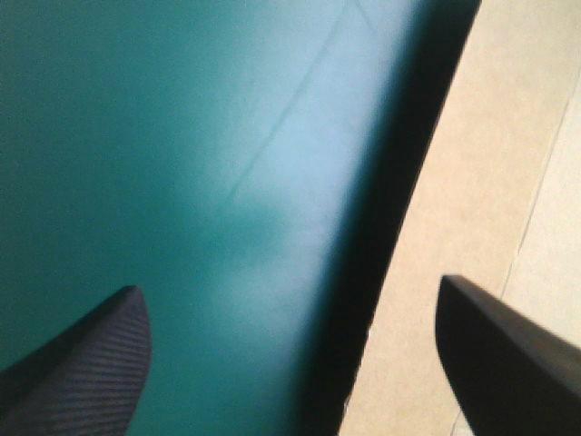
Operator: Give the depth of the surface at 574,308 relative to the camera.
Robot: 26.6 centimetres.
Operator: Guess how far the surface at 34,70 is from the lens.
Robot: 20.4 centimetres.
Operator: Please tell me the depth of the surface at 207,80 as seen from the camera.
Robot: 22.0 centimetres.
Operator: What is the true 3D distance from the surface at 280,371 to the surface at 321,187?
Robot: 9.7 centimetres.
Operator: distance the surface at 207,80 and the surface at 34,70
Robot: 7.7 centimetres.
Operator: Please tell me the depth of the surface at 280,371 as seen from the camera.
Robot: 23.1 centimetres.
Operator: What is the distance between the surface at 574,308 and the surface at 21,354, measured point to point?
Robot: 29.5 centimetres.
